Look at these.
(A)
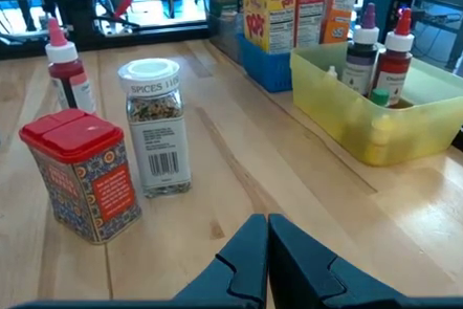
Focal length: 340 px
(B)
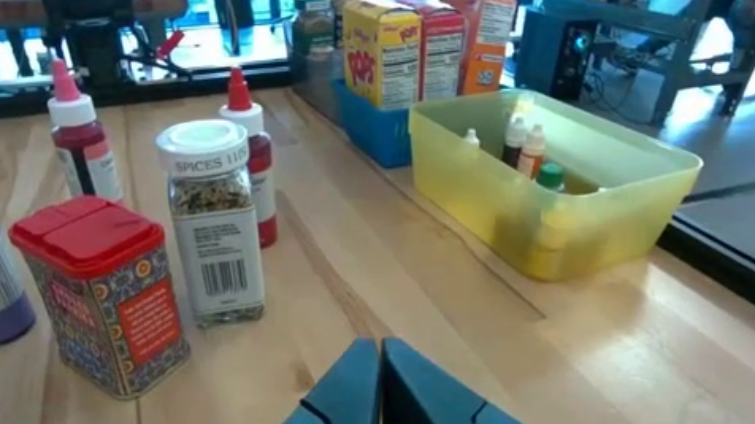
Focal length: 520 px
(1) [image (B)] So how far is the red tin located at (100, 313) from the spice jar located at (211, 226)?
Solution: 2.7 inches
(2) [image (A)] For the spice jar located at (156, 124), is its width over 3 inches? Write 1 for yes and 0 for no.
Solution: 0
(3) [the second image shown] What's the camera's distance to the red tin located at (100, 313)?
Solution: 8.8 inches from the camera.
